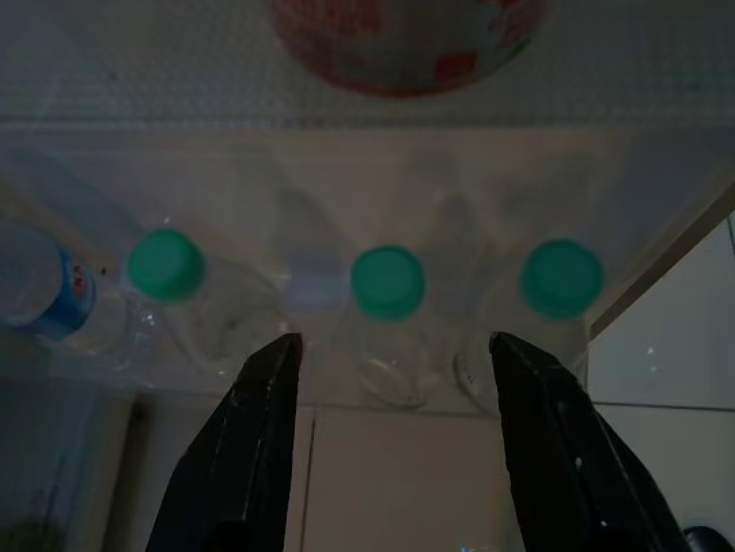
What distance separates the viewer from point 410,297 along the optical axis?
0.663ft

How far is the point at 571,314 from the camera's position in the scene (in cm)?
20.0

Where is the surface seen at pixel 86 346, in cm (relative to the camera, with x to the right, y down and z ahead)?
(-17.4, 4.3, 32.7)

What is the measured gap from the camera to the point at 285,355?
3.89 inches

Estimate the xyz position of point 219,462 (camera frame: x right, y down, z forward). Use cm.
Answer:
(-2.0, 2.5, 7.2)

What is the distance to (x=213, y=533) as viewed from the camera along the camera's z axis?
6.4cm

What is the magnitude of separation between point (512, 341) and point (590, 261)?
0.347 feet

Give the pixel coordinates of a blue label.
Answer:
(68, 306)

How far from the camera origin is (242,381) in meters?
0.09

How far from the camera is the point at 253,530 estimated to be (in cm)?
6.6

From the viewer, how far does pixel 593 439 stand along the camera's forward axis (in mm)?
75

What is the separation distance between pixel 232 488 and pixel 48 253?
27.1 cm

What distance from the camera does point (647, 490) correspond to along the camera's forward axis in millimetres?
70
